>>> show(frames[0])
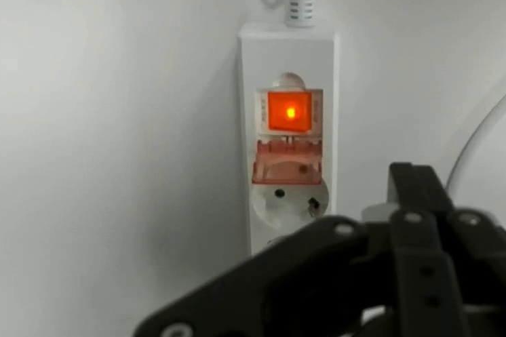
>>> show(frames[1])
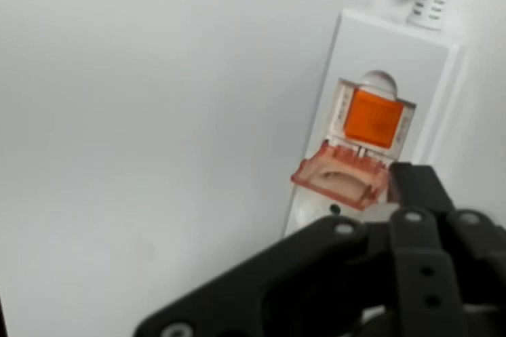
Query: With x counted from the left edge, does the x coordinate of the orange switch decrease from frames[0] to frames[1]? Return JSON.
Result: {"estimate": "no"}
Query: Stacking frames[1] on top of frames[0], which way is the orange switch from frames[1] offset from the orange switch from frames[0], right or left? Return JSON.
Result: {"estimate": "right"}
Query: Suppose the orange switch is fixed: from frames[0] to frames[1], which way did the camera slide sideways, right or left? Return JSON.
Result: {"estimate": "left"}
